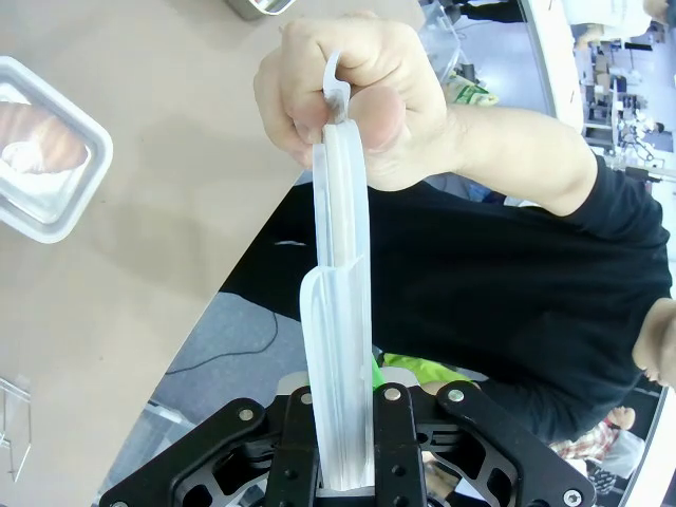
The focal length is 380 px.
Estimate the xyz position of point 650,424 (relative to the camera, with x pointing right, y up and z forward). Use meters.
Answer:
(2.702, -1.402, 2.306)

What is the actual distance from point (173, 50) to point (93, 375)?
0.428 metres

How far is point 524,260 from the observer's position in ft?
1.644

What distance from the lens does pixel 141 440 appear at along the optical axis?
128.0 cm

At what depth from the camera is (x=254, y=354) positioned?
173.3 centimetres

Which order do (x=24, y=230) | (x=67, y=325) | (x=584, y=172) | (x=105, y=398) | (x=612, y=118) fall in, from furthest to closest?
(x=612, y=118) > (x=105, y=398) > (x=67, y=325) > (x=584, y=172) > (x=24, y=230)

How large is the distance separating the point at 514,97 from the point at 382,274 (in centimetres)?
286.1

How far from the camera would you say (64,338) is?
38.1cm

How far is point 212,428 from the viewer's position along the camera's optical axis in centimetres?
9.0

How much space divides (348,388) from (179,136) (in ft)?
1.459

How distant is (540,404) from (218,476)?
47.2 centimetres

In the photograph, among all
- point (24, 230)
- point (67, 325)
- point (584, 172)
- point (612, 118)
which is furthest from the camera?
point (612, 118)

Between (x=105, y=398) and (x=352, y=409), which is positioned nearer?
(x=352, y=409)

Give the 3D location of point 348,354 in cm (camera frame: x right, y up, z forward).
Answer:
(0.3, -2.3, 9.4)

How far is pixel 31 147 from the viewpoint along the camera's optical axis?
31.0 centimetres

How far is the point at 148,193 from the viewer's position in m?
0.431

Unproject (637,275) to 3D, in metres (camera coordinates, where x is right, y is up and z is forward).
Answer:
(0.416, -0.018, 0.419)

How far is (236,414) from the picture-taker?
96 mm

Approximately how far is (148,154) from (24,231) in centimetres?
17.8

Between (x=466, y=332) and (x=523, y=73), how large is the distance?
3.075m

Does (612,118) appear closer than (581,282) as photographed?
No

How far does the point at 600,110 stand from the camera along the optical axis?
12.004ft

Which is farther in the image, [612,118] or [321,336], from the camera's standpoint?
[612,118]
